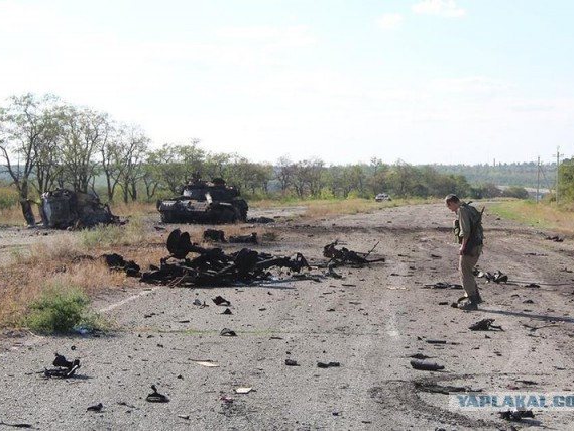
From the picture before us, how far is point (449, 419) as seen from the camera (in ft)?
20.9

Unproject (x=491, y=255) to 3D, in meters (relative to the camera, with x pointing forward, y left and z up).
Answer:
(22.96, -5.51, -1.09)

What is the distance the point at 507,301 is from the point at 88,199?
26095 millimetres

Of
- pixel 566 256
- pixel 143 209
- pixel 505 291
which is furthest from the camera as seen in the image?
pixel 143 209

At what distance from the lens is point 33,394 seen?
6897 millimetres

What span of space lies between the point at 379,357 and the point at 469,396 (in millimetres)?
1679

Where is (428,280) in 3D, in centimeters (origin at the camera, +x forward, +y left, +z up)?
(1653, -273, -125)

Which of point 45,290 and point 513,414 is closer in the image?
point 513,414

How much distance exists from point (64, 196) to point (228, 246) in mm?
14001

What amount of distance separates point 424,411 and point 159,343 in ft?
11.8

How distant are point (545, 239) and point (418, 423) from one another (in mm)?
26791

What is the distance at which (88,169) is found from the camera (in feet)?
236

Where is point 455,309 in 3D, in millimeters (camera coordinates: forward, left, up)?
(12502, -2467, -1374)

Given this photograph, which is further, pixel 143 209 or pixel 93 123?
pixel 93 123

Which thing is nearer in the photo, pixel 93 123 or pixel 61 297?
pixel 61 297

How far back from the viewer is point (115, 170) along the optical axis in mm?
78200

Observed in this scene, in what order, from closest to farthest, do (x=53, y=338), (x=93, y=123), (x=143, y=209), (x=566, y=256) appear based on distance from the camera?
(x=53, y=338) < (x=566, y=256) < (x=143, y=209) < (x=93, y=123)

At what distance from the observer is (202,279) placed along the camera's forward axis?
49.7ft

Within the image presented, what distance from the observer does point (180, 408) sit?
6.57m

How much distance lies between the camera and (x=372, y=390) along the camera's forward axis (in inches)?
285

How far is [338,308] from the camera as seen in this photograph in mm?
12445

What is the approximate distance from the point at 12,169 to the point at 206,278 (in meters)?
54.8

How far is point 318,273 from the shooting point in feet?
57.5
